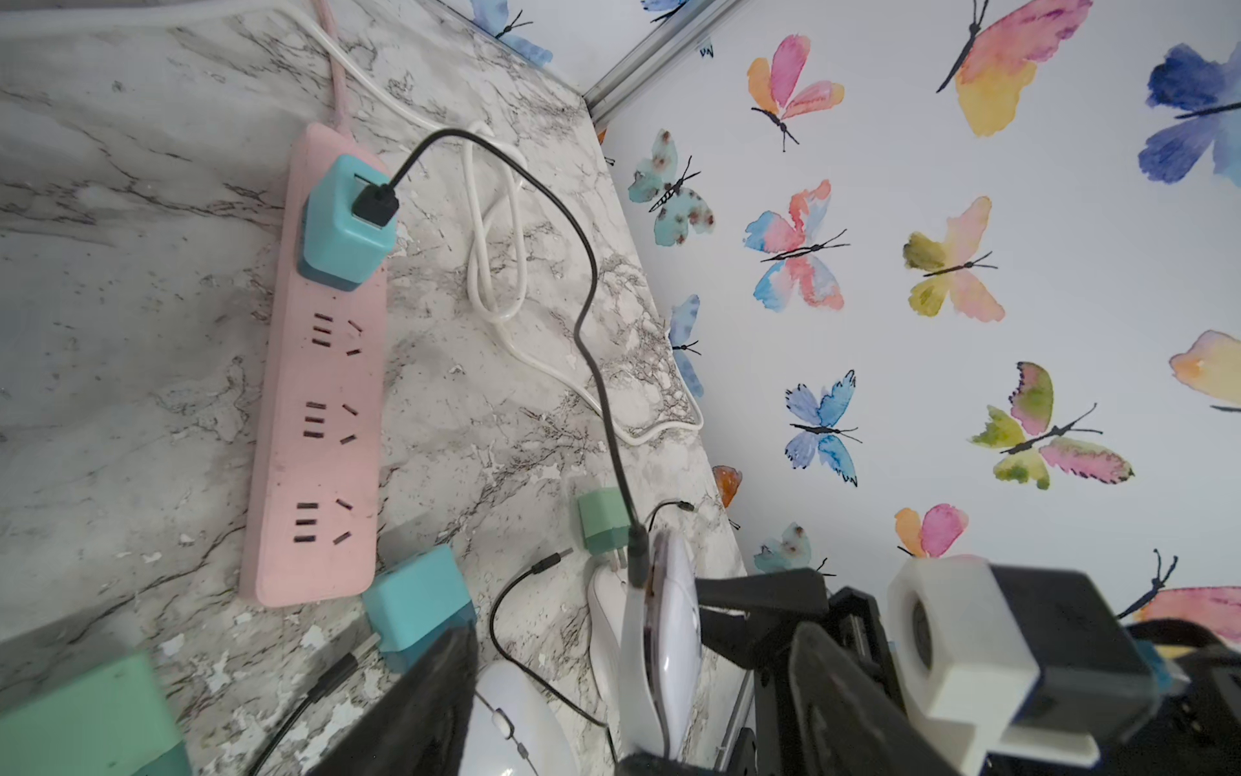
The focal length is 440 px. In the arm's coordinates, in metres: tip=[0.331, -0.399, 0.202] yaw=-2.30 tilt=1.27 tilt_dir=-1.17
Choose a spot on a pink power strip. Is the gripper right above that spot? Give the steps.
Pink power strip: at (307, 559)
Going straight down, the gripper lands at: (277, 667)
Error right in the image ≈ -0.013 m, ignoring height (the point only appears right of the landing spot because of the viewpoint)
Error up in the image ≈ 0.035 m
Image right, in the arm's axes = (cos(yaw), sin(yaw)) = (cos(-2.30), sin(-2.30)) = (-0.666, -0.746)
Image up, in the arm's axes = (-sin(yaw), cos(yaw)) = (0.746, -0.666)
Move = error right × image right + error up × image up = -0.013 × (-0.666, -0.746) + 0.035 × (0.746, -0.666) = (0.035, -0.014) m
New position = tip + move = (0.331, -0.399) + (0.035, -0.014) = (0.366, -0.413) m
Distance to move = √(0.035² + (-0.014)²) = 0.038 m
Lined up (within 0.02 m)? 0.038 ≥ 0.02, so no
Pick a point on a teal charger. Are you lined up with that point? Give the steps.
Teal charger: at (346, 246)
Going straight down, the gripper lands at: (277, 667)
Error right in the image ≈ -0.056 m, ignoring height (the point only appears right of the landing spot because of the viewpoint)
Error up in the image ≈ 0.146 m
Image right, in the arm's axes = (cos(yaw), sin(yaw)) = (cos(-2.30), sin(-2.30)) = (-0.666, -0.746)
Image up, in the arm's axes = (-sin(yaw), cos(yaw)) = (0.746, -0.666)
Move = error right × image right + error up × image up = -0.056 × (-0.666, -0.746) + 0.146 × (0.746, -0.666) = (0.146, -0.055) m
New position = tip + move = (0.331, -0.399) + (0.146, -0.055) = (0.477, -0.454) m
Distance to move = √(0.146² + (-0.055)²) = 0.156 m
Lined up (within 0.02 m)? 0.156 ≥ 0.02, so no
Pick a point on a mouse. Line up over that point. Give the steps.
Mouse: at (514, 736)
Going straight down, the gripper lands at: (277, 667)
Error right in the image ≈ 0.117 m
Error up in the image ≈ -0.028 m
Image right, in the arm's axes = (cos(yaw), sin(yaw)) = (cos(-2.30), sin(-2.30)) = (-0.666, -0.746)
Image up, in the arm's axes = (-sin(yaw), cos(yaw)) = (0.746, -0.666)
Move = error right × image right + error up × image up = 0.117 × (-0.666, -0.746) + (-0.028) × (0.746, -0.666) = (-0.099, -0.069) m
New position = tip + move = (0.331, -0.399) + (-0.099, -0.069) = (0.232, -0.468) m
Distance to move = √((-0.099)² + (-0.069)²) = 0.121 m
Lined up already (within 0.02 m)? 0.121 ≥ 0.02, so no
